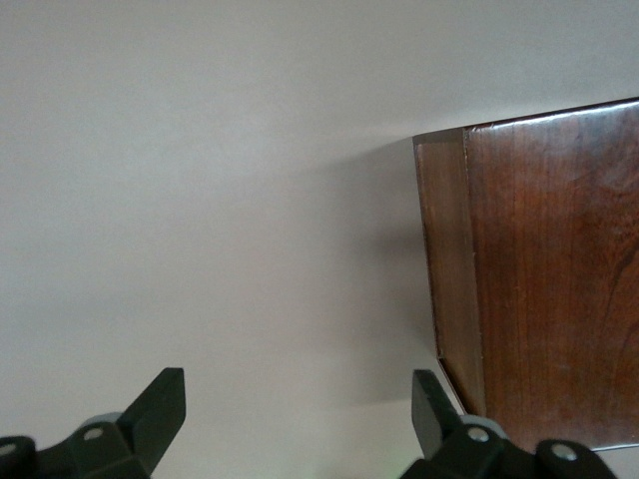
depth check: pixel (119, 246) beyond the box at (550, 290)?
yes
